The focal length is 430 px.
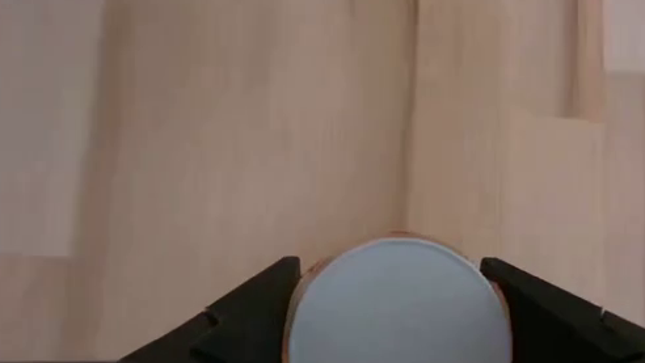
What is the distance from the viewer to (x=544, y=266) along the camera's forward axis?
18.1cm

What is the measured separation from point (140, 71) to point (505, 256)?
0.180 meters

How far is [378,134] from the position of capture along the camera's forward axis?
189 mm

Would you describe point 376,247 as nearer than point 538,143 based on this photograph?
Yes

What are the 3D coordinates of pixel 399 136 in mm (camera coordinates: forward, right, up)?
(189, 35, 20)

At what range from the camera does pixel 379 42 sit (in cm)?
19.5

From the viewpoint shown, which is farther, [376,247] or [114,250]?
[114,250]

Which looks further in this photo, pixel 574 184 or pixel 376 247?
pixel 574 184

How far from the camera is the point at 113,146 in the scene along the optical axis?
0.186 meters

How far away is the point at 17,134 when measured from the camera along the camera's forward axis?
0.612 ft

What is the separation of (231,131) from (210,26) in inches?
1.93

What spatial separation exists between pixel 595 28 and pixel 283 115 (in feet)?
0.518

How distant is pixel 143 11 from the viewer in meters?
0.196

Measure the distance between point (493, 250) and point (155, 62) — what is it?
17.1cm

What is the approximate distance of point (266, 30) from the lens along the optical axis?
0.195 metres

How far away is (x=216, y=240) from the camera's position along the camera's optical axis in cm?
18.1

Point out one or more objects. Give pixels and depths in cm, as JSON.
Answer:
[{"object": "bottle", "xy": [399, 332], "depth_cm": 8.3}]

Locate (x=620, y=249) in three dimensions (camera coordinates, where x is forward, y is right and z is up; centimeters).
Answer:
(18.3, 13.8, -3.2)
